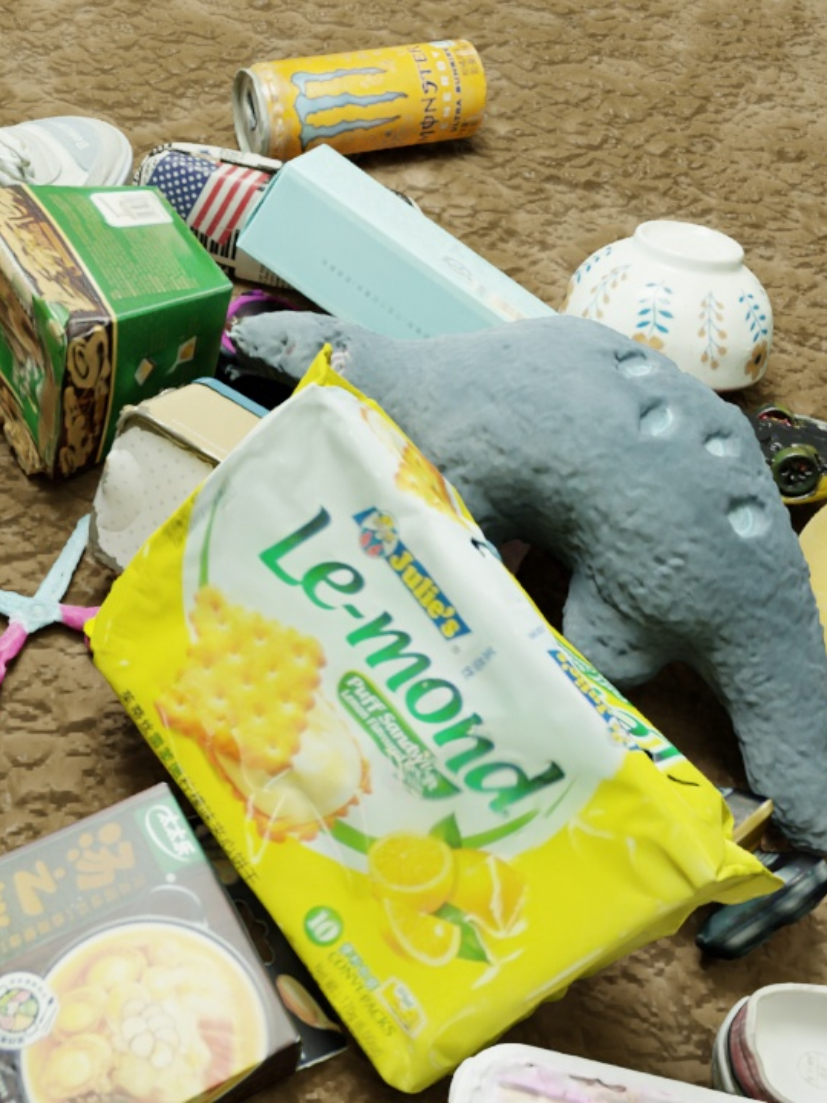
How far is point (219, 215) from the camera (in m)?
0.739
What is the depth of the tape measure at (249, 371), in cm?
72.2
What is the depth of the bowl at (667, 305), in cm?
74.1
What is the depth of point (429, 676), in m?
0.485
